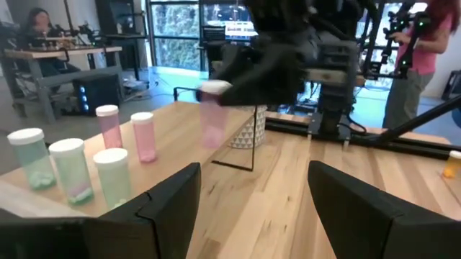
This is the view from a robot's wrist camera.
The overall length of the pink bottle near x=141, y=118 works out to 2.6 inches.
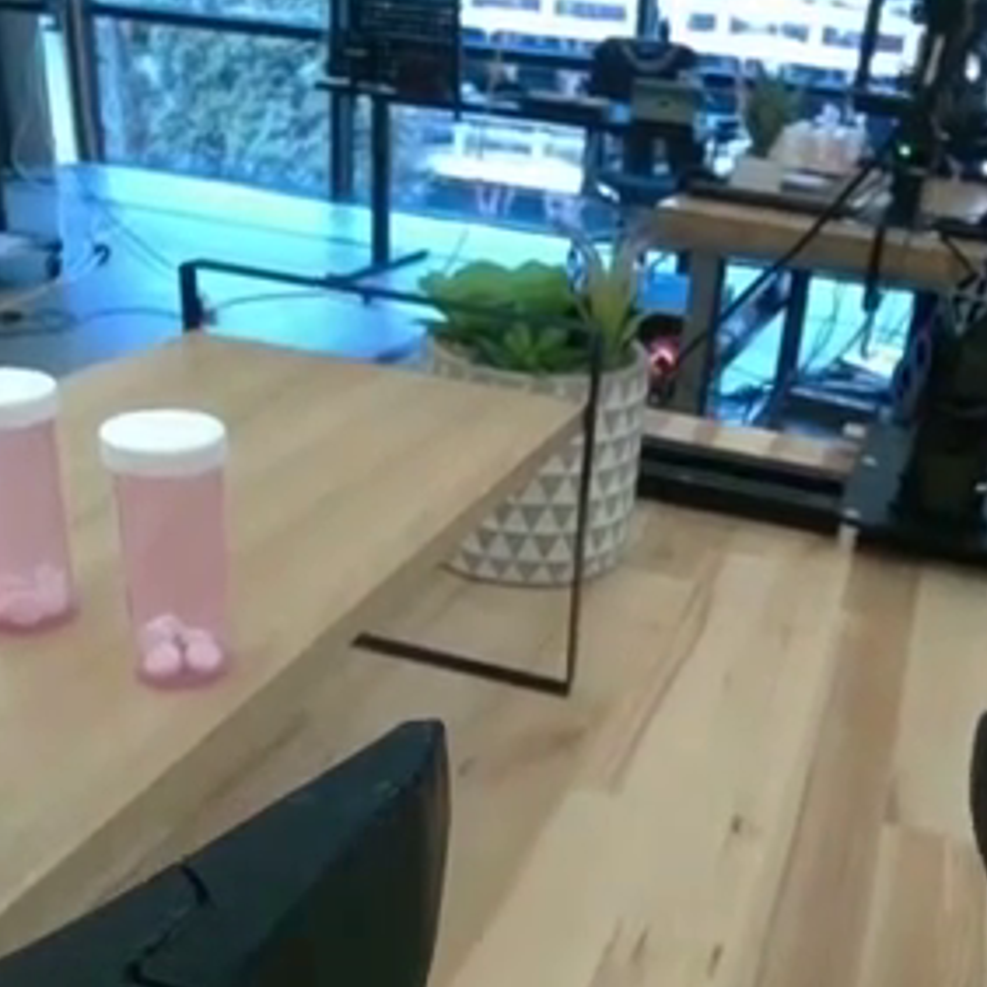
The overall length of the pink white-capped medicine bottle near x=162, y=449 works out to 2.5 inches.
